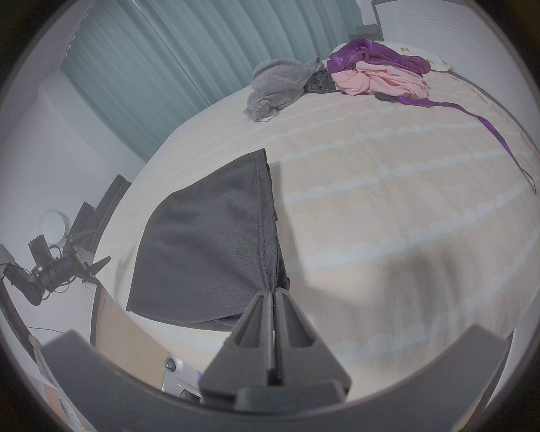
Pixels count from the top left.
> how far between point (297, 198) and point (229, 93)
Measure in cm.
Roughly 163.2 cm.
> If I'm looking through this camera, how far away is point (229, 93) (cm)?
Roughly 116.9 cm.
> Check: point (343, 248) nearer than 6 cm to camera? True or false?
False.
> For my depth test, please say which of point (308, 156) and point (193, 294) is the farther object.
Point (308, 156).
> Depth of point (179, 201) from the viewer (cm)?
Roughly 22.1 cm.
